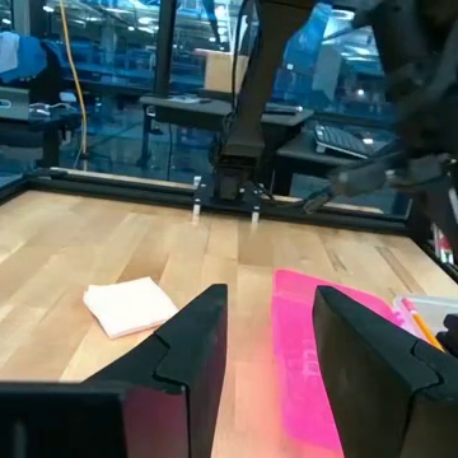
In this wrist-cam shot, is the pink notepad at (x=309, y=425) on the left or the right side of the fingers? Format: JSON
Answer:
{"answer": "right"}
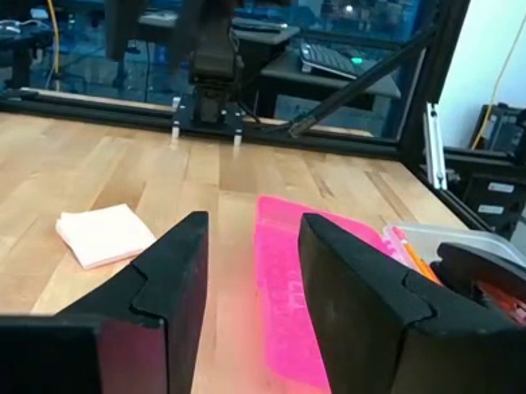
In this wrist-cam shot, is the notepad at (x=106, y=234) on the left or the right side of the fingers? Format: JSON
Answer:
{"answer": "left"}
